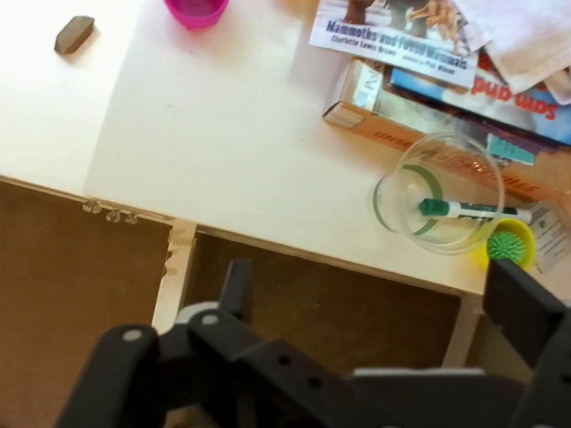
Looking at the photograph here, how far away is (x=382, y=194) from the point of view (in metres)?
0.440

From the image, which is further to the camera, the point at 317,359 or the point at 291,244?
the point at 317,359

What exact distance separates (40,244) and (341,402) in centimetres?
150.2

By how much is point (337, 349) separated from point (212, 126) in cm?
122.8

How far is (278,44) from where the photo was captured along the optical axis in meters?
0.425

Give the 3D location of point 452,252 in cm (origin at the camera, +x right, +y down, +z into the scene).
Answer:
(17.1, 3.9, 44.3)

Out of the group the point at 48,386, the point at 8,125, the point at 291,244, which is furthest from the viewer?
the point at 48,386

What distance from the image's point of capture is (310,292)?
1.480 meters

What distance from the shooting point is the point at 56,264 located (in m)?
1.370

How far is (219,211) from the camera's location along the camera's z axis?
40.9cm

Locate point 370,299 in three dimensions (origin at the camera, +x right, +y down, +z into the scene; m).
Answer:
(0.296, 0.298, 1.517)

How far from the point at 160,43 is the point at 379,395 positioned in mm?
397

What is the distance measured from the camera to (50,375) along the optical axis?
1347mm

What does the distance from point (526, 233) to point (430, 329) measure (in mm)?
1231

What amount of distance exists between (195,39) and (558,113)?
345 mm

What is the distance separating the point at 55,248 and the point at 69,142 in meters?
0.927

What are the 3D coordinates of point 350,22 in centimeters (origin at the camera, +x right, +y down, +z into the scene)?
(5.6, -16.5, 37.8)

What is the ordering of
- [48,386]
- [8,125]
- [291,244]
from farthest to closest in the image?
1. [48,386]
2. [8,125]
3. [291,244]

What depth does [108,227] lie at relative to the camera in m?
1.404

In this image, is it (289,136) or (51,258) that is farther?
(51,258)

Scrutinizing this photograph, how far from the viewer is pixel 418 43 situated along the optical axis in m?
0.378

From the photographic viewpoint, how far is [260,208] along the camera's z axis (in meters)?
0.417

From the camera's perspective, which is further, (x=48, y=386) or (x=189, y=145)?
(x=48, y=386)
